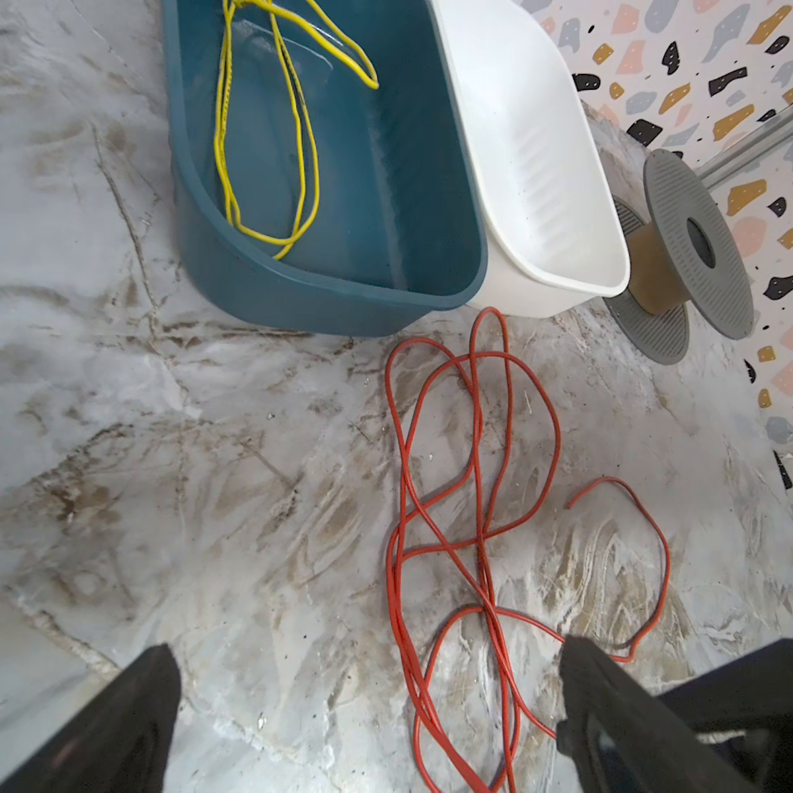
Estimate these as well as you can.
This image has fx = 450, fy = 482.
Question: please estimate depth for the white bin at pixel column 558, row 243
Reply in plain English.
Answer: Its depth is about 38.9 cm.

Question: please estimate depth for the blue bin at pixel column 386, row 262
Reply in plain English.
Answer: Its depth is about 29.2 cm.

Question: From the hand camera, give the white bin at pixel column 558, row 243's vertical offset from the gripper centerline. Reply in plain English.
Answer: Shift 4.1 cm up to line up.

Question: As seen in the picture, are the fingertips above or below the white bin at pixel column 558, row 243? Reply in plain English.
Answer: In the picture, the fingertips are below the white bin at pixel column 558, row 243.

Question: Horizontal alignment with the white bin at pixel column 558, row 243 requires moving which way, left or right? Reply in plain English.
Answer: Easy: right.

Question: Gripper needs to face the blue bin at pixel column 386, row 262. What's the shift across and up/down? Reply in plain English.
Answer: 1.4 cm right and 4.2 cm up to line up with the blue bin at pixel column 386, row 262.

